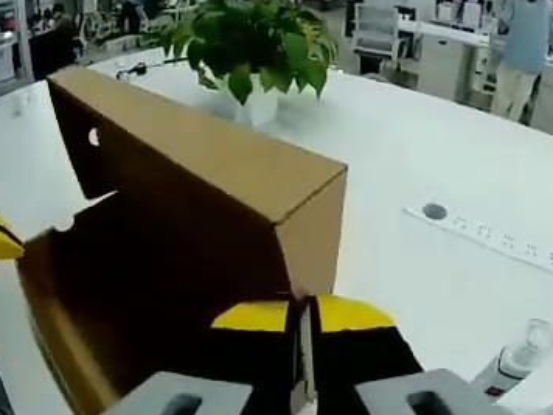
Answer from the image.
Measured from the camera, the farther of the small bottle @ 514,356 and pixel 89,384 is pixel 89,384.
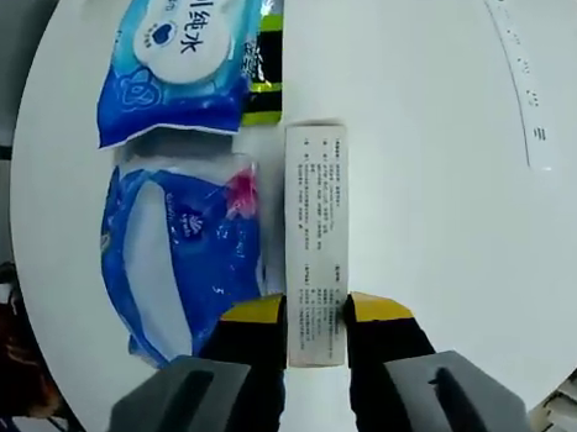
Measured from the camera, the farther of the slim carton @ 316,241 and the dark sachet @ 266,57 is the dark sachet.
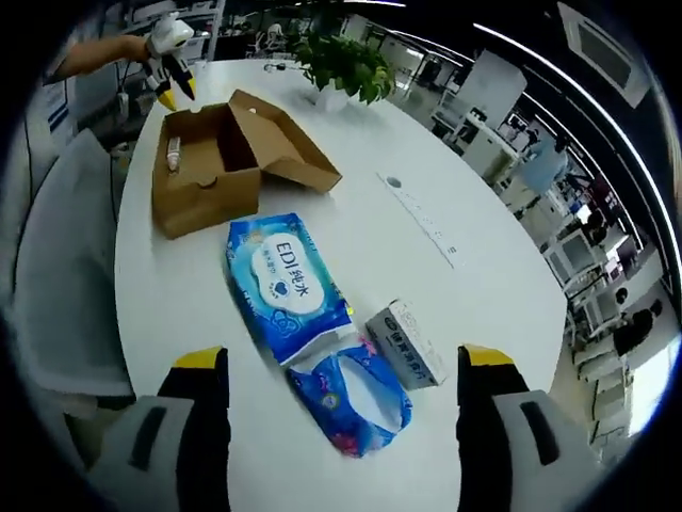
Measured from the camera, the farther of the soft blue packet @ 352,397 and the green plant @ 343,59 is the green plant.
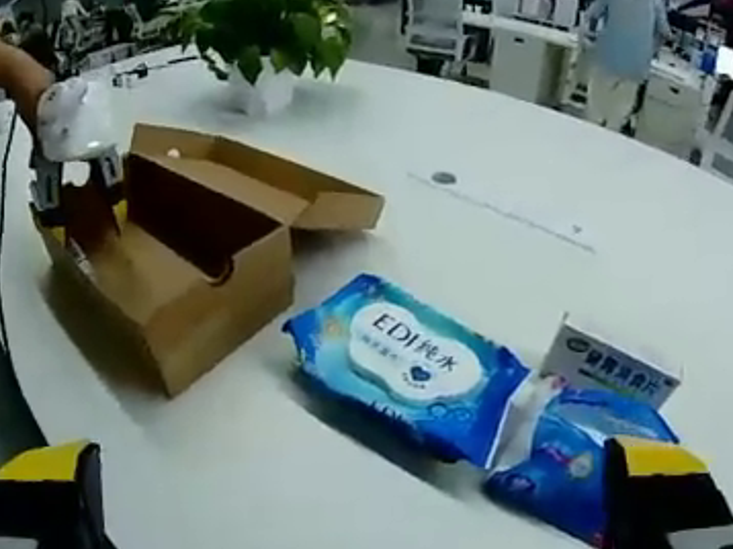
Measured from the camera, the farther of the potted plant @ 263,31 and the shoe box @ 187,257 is the potted plant.
